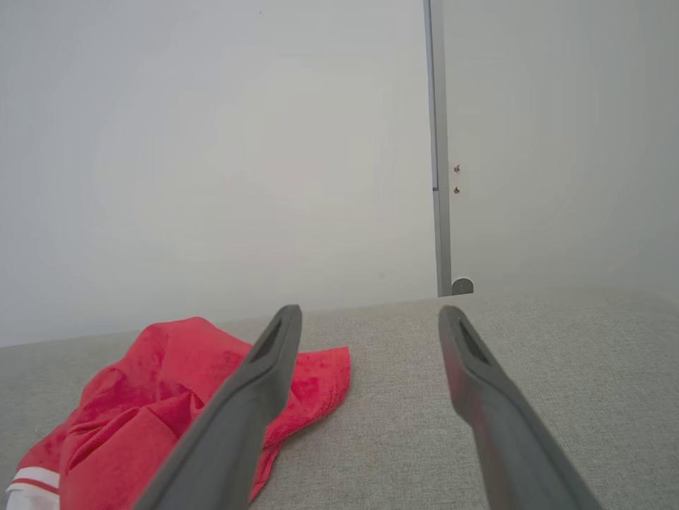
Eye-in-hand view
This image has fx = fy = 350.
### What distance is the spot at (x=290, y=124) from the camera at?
531 millimetres from the camera.

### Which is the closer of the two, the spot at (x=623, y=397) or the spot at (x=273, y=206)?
I'd say the spot at (x=623, y=397).

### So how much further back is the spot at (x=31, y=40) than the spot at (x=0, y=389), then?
The spot at (x=31, y=40) is farther by 81 millimetres.

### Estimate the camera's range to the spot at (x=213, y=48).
Maybe 496 millimetres.

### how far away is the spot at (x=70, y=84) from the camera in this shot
That's 527 millimetres.

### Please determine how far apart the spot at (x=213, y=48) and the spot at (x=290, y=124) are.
roughly 142 millimetres

